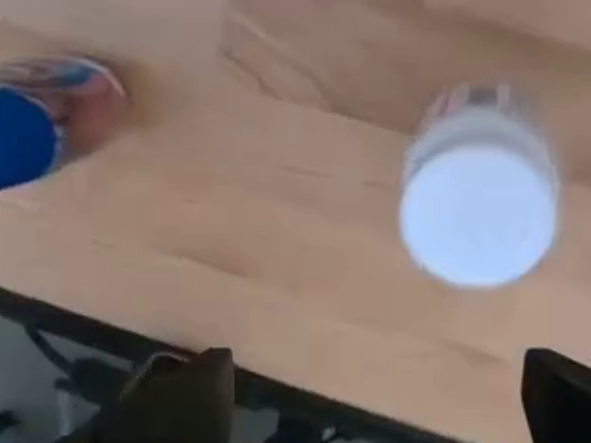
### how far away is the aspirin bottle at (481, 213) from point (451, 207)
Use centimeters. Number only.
0.9

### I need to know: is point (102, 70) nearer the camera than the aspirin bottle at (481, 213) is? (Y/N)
N

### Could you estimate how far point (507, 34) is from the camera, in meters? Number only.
0.236

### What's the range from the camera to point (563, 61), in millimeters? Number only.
233

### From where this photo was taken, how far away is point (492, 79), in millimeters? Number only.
243

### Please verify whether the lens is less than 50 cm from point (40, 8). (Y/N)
Y

